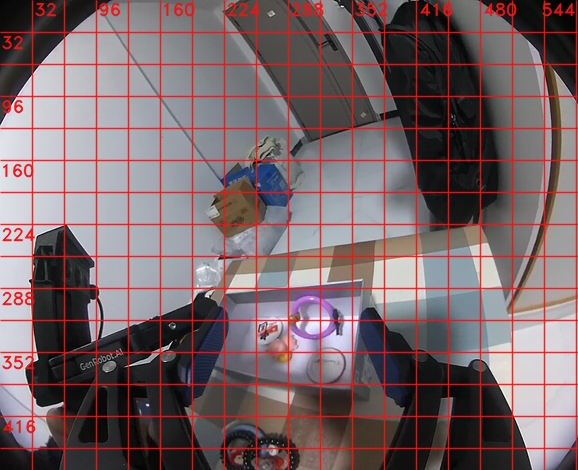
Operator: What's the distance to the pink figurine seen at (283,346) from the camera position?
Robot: about 0.229 m
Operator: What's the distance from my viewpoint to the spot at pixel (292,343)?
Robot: about 0.238 m
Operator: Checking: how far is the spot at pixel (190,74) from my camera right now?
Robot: about 1.099 m
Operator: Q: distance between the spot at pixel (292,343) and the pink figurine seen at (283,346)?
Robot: about 0.014 m
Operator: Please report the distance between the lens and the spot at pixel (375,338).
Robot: about 0.081 m
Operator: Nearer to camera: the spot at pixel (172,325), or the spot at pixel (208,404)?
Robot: the spot at pixel (172,325)
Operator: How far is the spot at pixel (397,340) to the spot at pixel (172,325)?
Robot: about 0.125 m
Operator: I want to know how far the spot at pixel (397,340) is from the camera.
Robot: about 0.073 m
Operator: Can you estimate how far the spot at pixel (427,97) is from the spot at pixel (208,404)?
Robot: about 0.530 m
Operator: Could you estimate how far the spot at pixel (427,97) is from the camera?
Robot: about 0.228 m
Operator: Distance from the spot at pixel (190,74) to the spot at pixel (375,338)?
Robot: about 1.845 m
